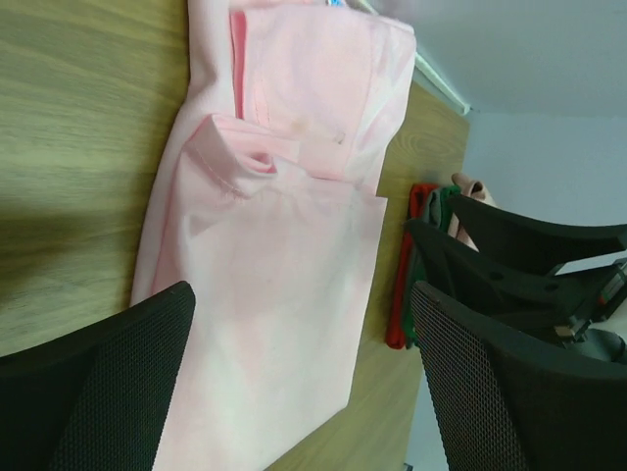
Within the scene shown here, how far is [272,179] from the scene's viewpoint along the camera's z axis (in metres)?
0.190

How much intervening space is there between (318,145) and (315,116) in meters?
0.019

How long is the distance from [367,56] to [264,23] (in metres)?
0.100

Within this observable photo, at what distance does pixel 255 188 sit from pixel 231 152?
2.3 centimetres

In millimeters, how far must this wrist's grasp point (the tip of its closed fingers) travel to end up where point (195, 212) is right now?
58

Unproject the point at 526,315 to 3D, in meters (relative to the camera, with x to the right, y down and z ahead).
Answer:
(0.121, 0.043, 0.218)

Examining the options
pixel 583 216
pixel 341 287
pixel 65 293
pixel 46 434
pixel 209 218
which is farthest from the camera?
pixel 583 216

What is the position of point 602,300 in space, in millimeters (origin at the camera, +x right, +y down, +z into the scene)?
(161, 34, 212)

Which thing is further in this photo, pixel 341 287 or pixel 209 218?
pixel 341 287

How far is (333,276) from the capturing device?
0.951 feet

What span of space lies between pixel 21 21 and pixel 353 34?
0.635ft

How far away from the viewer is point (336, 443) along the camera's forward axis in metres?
0.440

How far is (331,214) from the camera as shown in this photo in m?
0.265

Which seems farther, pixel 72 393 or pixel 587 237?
pixel 587 237

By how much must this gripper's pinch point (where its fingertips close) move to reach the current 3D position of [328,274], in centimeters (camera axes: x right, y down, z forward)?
(1.6, 0.6, 13.3)

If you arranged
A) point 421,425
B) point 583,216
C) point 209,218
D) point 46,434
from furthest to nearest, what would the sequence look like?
1. point 421,425
2. point 583,216
3. point 209,218
4. point 46,434

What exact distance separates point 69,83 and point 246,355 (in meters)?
0.159

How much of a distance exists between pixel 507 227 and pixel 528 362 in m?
0.242

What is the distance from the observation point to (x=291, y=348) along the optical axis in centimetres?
26.6

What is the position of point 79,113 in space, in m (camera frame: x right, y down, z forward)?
(-0.086, -0.046, 0.138)

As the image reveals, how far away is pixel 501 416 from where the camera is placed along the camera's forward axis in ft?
0.252

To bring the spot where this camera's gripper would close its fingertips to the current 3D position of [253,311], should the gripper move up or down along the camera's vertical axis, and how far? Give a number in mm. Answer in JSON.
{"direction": "down", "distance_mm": 22}

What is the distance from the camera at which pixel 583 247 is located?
0.250 meters

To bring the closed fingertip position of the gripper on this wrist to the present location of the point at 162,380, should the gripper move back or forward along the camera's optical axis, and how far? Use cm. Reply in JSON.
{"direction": "back", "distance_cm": 3.1}

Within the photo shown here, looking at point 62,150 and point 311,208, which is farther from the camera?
point 311,208

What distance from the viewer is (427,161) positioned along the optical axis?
499 mm

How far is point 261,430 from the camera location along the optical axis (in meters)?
0.259
